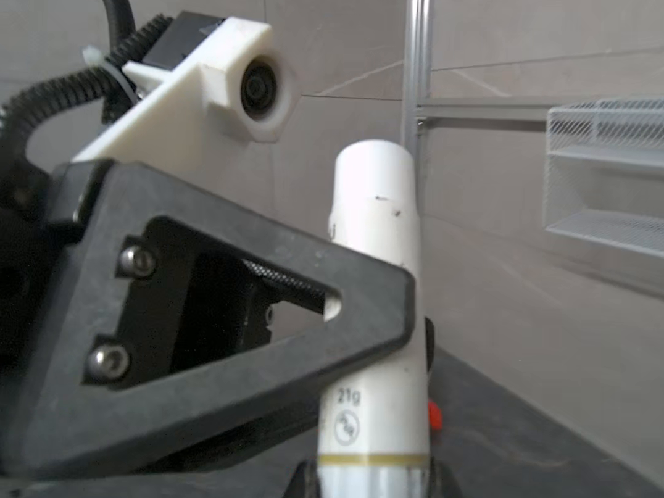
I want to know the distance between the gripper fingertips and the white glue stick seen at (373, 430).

1.9 cm

